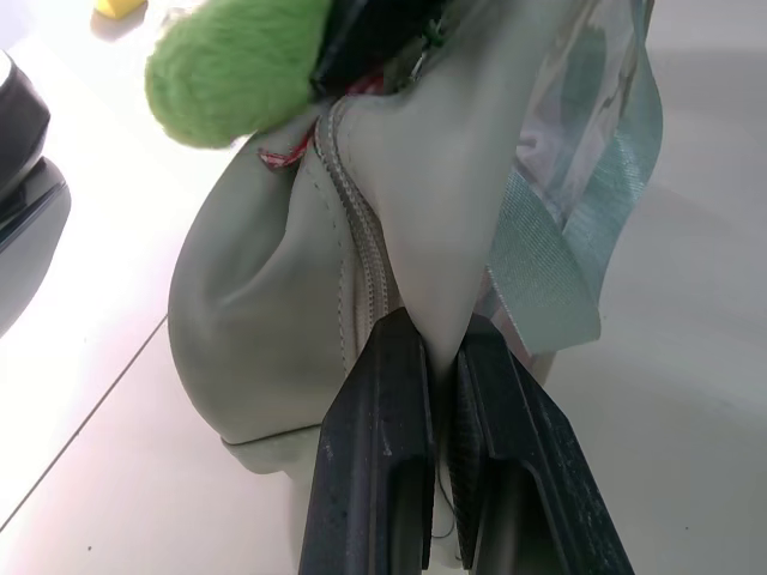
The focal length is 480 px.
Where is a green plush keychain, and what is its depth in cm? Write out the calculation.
Pixel: (230, 68)
Endpoints: (145, 74), (309, 74)
Apparent span = 309 − 145 = 164 px
Physical span ≈ 3.4 cm
Depth = focal length × physical span / apparent span = 480 × 3.4 / 164 = 10.0 cm
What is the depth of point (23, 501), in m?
0.214
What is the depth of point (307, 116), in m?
0.105
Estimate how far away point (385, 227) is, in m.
0.088
